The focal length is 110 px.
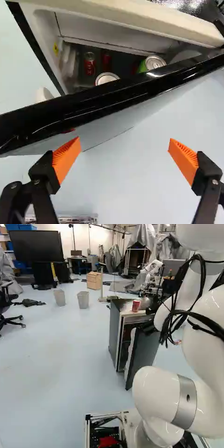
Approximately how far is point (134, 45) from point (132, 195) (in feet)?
3.040

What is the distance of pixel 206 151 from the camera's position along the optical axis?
0.990m

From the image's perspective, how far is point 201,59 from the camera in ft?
0.725

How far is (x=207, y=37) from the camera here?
22.1cm

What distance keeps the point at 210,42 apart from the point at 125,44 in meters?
0.218

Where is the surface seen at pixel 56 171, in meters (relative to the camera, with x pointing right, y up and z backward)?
(-0.058, -0.063, -0.123)

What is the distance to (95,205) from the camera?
0.731m

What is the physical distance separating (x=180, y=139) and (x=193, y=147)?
6.19 inches

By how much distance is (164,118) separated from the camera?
1.044m

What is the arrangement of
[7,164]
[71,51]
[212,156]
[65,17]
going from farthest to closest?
1. [212,156]
2. [7,164]
3. [71,51]
4. [65,17]

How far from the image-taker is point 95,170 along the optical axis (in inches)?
31.64

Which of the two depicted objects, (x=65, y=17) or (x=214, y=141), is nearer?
(x=65, y=17)

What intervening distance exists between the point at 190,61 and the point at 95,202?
3.026 ft

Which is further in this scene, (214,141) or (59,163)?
(214,141)

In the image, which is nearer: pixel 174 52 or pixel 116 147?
pixel 174 52

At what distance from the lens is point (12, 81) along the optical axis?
0.945 metres

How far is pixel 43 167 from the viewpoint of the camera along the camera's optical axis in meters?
0.123

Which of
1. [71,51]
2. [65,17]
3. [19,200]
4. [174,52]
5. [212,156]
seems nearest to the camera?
[19,200]

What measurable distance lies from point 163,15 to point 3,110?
3.564 feet

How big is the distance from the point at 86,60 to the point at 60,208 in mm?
868

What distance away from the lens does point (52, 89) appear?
3.173ft

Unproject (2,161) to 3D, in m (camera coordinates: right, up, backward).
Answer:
(-0.682, -0.312, -0.753)

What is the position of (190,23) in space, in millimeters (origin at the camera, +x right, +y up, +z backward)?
(164, 184, -218)
